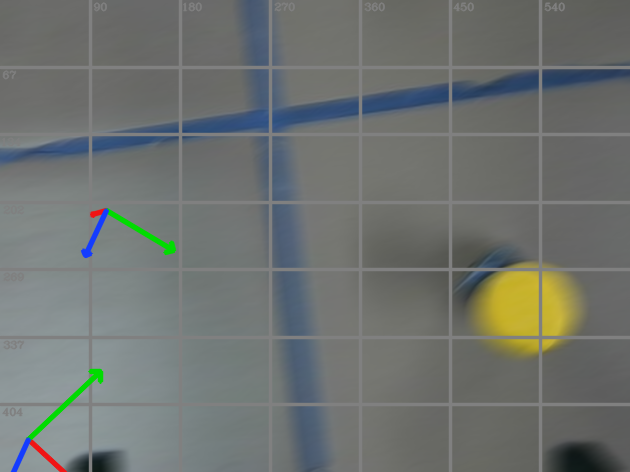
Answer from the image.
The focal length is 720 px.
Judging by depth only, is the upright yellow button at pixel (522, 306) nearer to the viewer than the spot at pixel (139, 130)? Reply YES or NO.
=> YES.
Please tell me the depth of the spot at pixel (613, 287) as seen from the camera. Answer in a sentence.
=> From the lens, the spot at pixel (613, 287) is about 37.8 cm away.
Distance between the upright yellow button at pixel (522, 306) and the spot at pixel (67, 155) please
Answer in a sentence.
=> The upright yellow button at pixel (522, 306) and the spot at pixel (67, 155) are 26.3 cm apart.
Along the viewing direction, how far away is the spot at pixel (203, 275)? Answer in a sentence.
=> The distance from the camera to the spot at pixel (203, 275) is 40.4 cm.
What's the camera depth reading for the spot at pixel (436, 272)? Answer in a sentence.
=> In this image, the depth of the spot at pixel (436, 272) is roughly 38.8 cm.
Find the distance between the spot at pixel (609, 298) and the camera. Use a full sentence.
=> The distance from the camera to the spot at pixel (609, 298) comes out to 37.8 cm.
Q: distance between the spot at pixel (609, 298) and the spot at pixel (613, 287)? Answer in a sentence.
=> The spot at pixel (609, 298) and the spot at pixel (613, 287) sit about 0.6 cm from each other.
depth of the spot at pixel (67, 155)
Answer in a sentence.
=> From the look of it, the spot at pixel (67, 155) is 40.9 cm from the camera.
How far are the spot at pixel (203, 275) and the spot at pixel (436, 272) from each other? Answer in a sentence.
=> The straight-line distance between the spot at pixel (203, 275) and the spot at pixel (436, 272) is 12.9 cm.
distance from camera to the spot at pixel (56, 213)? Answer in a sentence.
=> Looking through the camera, the spot at pixel (56, 213) is about 41.2 cm away.
